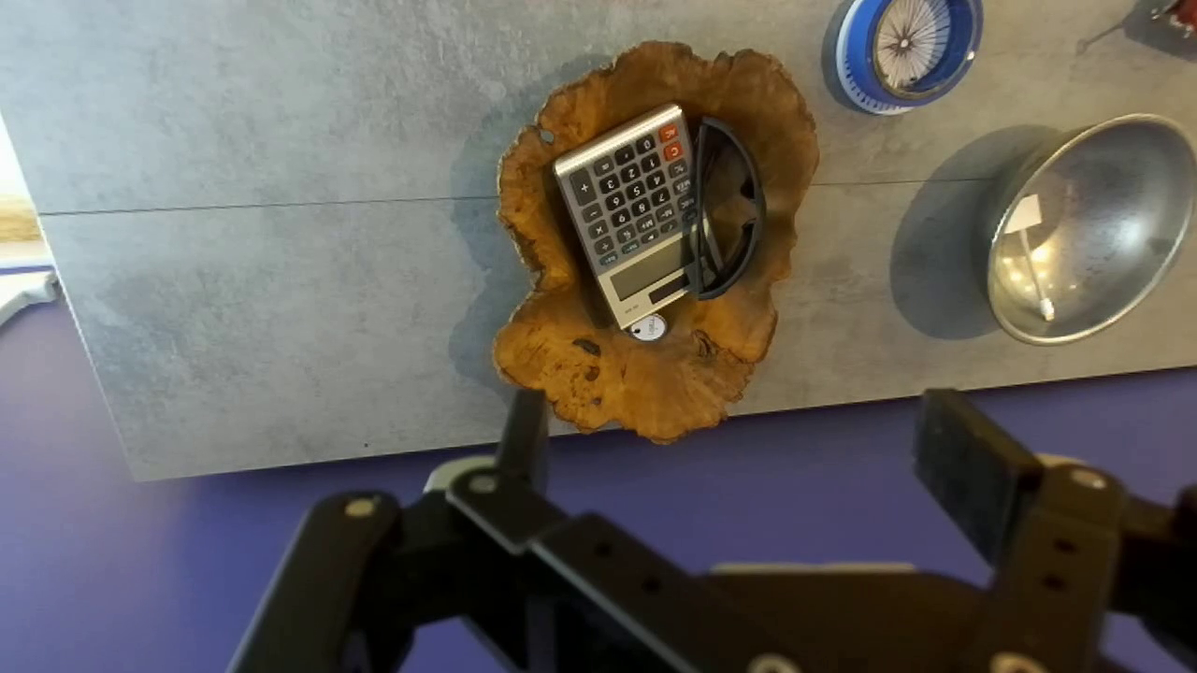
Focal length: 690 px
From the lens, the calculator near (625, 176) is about 48.7 centimeters away.
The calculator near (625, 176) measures 9.3 centimeters across.
